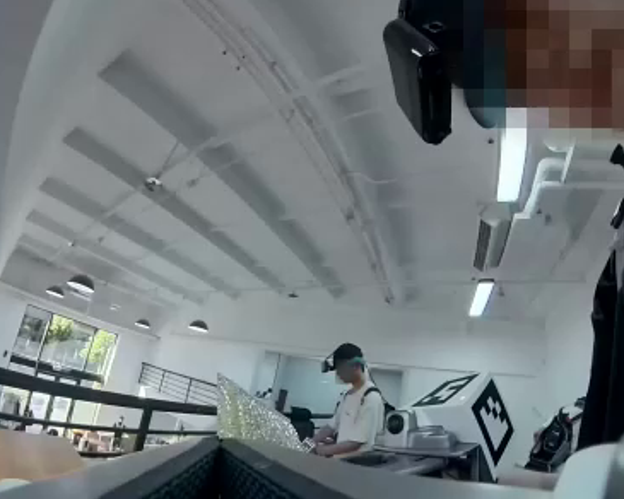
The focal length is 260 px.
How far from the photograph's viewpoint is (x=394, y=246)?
4065 millimetres

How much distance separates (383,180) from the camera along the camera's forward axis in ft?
9.933

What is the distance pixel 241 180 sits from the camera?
317.1cm

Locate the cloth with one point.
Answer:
(255,414)

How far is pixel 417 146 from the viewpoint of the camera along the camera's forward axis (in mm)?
2620

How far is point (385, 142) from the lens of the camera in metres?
2.632

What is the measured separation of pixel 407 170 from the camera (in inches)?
113.64

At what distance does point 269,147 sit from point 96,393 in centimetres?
270.6

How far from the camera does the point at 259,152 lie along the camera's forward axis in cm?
282.6

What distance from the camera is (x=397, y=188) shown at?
3128mm

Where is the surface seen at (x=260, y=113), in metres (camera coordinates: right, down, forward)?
(-0.412, -1.301, 2.419)

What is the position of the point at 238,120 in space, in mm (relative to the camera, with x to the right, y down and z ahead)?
(-640, -1294, 2470)
